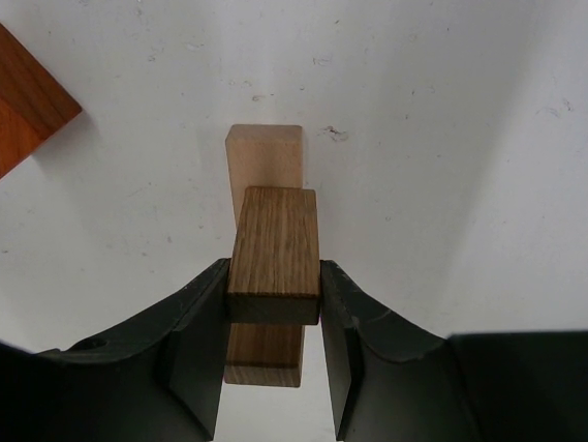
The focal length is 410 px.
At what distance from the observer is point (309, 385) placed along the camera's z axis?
11.35 inches

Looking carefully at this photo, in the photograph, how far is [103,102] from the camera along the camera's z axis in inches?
6.61

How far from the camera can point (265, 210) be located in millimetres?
157

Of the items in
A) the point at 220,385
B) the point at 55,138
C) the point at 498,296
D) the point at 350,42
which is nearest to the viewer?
the point at 220,385

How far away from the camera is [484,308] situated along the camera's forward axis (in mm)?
226

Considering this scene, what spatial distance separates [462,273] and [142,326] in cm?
17.5

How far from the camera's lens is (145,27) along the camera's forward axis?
5.85 inches

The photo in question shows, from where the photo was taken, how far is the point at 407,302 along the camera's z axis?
228 mm

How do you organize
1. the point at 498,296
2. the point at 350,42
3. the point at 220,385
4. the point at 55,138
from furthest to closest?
the point at 498,296, the point at 55,138, the point at 350,42, the point at 220,385

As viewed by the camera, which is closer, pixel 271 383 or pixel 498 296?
pixel 271 383

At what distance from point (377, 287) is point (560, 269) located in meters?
0.092

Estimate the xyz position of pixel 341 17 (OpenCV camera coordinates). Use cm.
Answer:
(1.7, -7.1, 14.1)

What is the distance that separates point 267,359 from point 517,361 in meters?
0.123

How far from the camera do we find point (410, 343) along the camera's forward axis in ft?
0.238

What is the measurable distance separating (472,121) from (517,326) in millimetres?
137

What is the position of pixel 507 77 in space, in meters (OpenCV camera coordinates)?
(0.079, -0.053, 0.149)

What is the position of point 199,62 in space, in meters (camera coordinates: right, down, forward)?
(-0.036, -0.061, 0.155)

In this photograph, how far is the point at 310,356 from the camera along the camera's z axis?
26.6 centimetres

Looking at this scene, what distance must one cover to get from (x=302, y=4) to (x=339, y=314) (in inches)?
4.24

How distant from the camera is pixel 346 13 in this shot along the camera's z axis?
14.1 cm

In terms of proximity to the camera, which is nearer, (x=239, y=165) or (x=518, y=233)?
(x=239, y=165)

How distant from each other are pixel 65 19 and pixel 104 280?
143 millimetres
